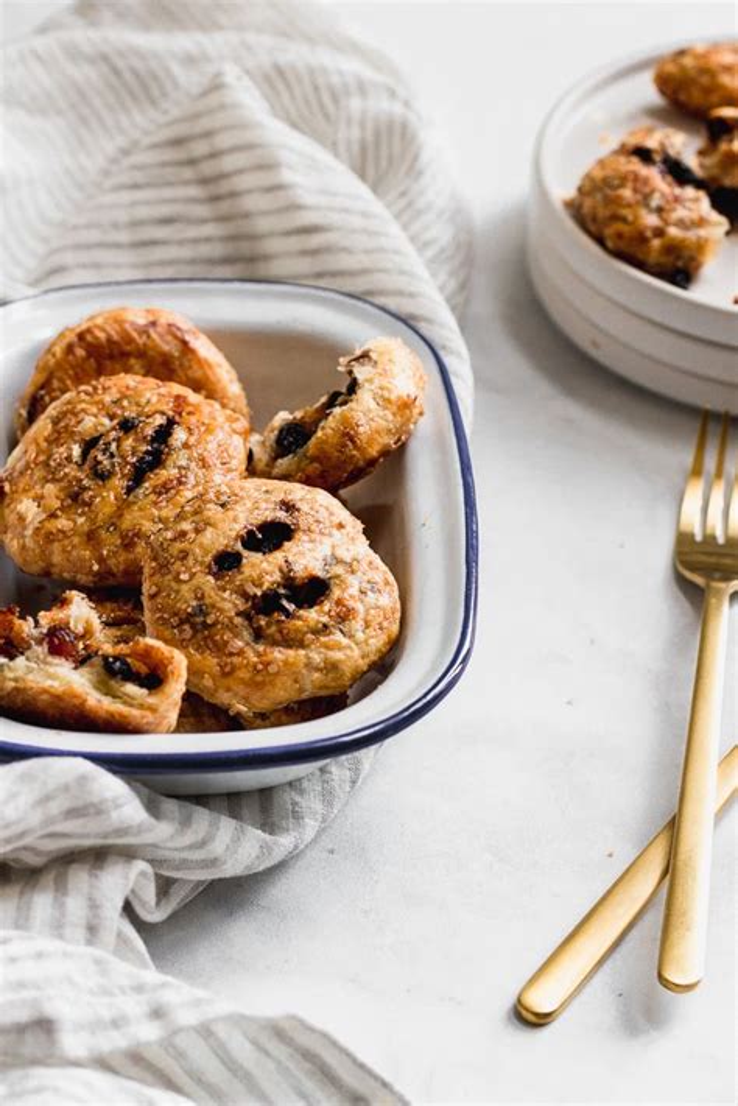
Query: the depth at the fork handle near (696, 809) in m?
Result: about 0.580 m
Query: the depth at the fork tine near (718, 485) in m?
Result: about 0.691 m
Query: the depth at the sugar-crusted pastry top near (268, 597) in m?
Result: about 0.556 m
